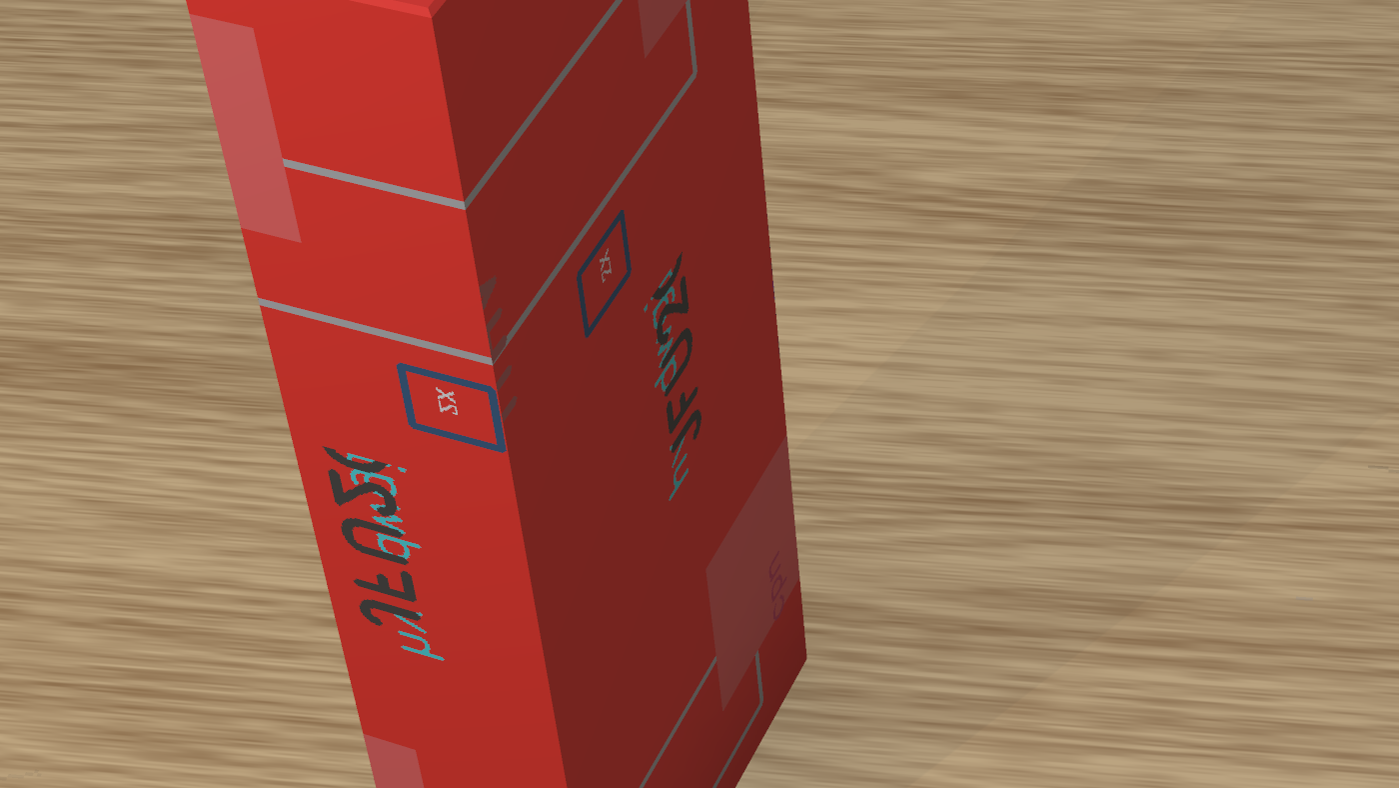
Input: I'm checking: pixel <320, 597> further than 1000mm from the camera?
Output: No.
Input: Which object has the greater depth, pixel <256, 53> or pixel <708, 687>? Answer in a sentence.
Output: Between pixel <256, 53> and pixel <708, 687>, the one lying at greater depth is pixel <708, 687>.
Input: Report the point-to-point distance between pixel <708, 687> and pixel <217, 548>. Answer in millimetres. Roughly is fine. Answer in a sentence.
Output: Pixel <217, 548> lies at a distance from pixel <708, 687> of about 125mm.
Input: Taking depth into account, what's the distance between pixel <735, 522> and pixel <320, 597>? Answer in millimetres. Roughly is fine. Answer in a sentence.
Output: Measured point to point, pixel <735, 522> and pixel <320, 597> are 109mm apart.
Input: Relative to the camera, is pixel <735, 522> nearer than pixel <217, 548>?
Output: Yes.
